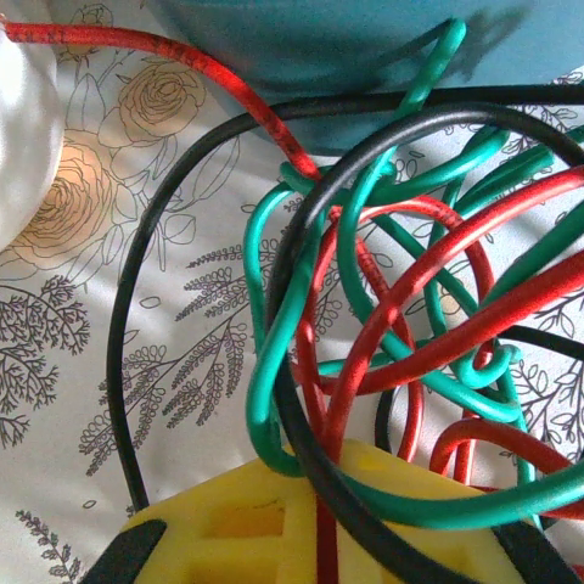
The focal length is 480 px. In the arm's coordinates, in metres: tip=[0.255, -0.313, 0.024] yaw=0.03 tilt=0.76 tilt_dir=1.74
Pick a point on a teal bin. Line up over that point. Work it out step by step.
Teal bin: pixel (293, 48)
Going straight down, the gripper lands at: (332, 463)
Error right in the picture ≈ 0.001 m
Error up in the picture ≈ 0.065 m
Picture right, in the arm's axes = (cos(yaw), sin(yaw)) = (cos(0.03), sin(0.03)) = (1.000, 0.030)
Picture up, in the arm's axes = (-sin(yaw), cos(yaw)) = (-0.030, 1.000)
Move = error right · picture right + error up · picture up = 0.001 · (1.000, 0.030) + 0.065 · (-0.030, 1.000) = (-0.001, 0.065) m
Target = tip + move = (0.255, -0.313) + (-0.001, 0.065) = (0.254, -0.248) m
Length of the move = √((-0.001)² + 0.065²) = 0.065 m
Lined up before the move (within 0.02 m)? 0.065 ≥ 0.02, so no
